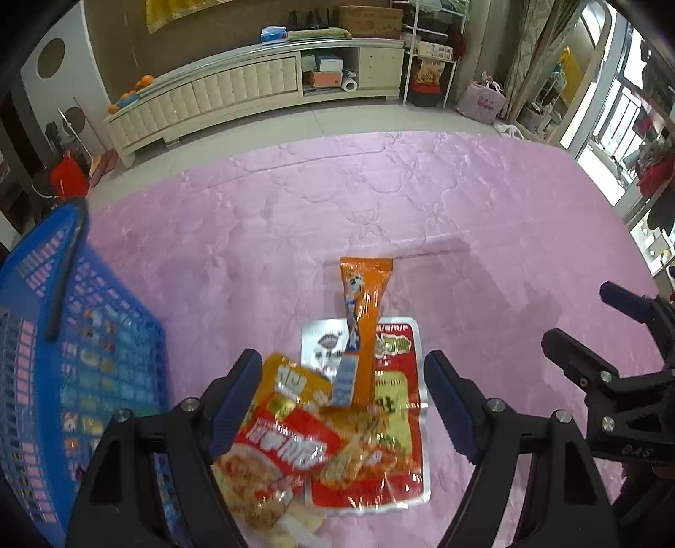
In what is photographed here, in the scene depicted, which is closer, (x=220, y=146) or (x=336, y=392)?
(x=336, y=392)

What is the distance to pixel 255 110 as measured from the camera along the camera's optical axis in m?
1.122

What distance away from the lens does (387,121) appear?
1160 mm

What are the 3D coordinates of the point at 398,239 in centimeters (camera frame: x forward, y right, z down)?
(23.0, 5.2, -4.0)

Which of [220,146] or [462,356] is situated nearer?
[462,356]

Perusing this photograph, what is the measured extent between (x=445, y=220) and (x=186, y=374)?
0.275 meters

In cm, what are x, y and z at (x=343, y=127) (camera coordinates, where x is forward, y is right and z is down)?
(110.7, 0.8, -76.2)

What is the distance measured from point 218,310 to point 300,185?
6.08 inches

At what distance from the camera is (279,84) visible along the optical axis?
3.389 ft

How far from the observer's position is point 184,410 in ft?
0.212

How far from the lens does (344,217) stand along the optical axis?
0.241m

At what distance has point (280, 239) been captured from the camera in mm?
228

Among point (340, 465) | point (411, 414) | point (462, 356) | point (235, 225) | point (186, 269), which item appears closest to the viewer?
point (340, 465)

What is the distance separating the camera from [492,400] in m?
0.070

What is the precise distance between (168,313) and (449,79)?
1.785 m

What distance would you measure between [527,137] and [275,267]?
6.556 feet

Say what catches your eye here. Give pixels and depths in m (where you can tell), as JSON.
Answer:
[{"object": "red packet", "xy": [287, 447], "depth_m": 0.132}, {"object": "long orange packet", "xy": [365, 321], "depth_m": 0.155}, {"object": "blue basket", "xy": [63, 337]}, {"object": "pink quilt", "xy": [464, 219], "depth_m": 0.244}]

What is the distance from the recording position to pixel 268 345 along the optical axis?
18.2 cm
